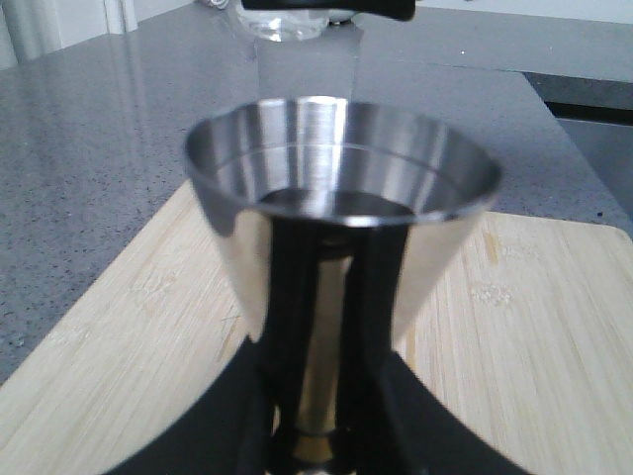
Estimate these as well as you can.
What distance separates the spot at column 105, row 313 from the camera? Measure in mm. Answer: Around 214 millimeters.
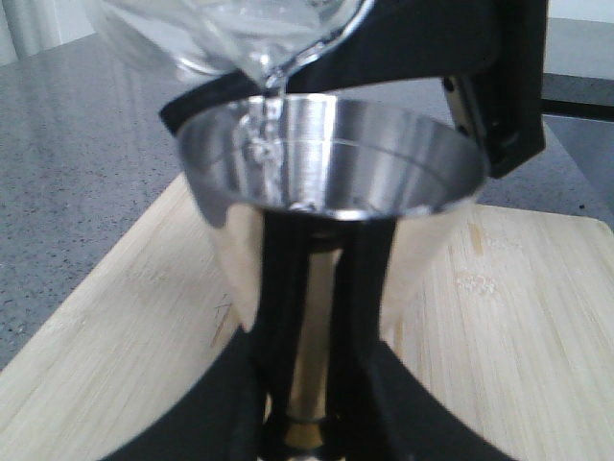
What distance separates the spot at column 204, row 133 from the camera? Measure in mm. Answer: Around 99 millimeters.
